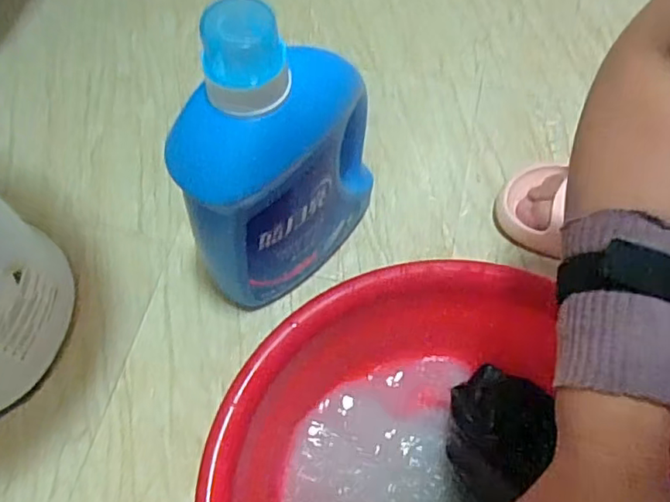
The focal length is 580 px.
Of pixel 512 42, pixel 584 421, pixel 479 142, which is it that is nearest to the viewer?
pixel 584 421

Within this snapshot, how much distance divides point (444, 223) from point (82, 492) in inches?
18.26

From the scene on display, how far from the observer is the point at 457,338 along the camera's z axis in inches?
20.65

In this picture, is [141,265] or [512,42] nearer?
[141,265]

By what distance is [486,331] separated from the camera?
0.52m

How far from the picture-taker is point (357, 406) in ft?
1.74

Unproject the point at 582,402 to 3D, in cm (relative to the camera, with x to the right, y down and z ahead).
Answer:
(12.1, 7.5, 29.0)

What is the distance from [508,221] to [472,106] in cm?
16.9

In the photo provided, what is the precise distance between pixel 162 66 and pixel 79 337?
1.187ft

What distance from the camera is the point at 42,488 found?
516 millimetres

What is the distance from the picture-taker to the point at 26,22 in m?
0.76

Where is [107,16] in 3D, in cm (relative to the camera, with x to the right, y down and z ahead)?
(-30.6, -31.4, 77.3)

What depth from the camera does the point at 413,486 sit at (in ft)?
1.61

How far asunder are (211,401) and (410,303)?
221 mm

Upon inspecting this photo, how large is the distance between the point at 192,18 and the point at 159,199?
288 millimetres

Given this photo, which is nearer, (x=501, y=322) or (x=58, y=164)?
(x=501, y=322)

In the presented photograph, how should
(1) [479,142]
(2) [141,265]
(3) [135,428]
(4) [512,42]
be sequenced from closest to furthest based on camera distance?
(3) [135,428], (2) [141,265], (1) [479,142], (4) [512,42]

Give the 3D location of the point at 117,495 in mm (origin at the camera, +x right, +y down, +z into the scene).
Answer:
(-201, 226, 519)

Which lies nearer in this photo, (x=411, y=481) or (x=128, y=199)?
(x=411, y=481)

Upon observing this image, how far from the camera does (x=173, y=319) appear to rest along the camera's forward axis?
1.932 feet

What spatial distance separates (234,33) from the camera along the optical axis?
0.37 m

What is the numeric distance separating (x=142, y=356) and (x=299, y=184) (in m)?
0.25

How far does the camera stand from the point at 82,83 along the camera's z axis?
28.93 inches
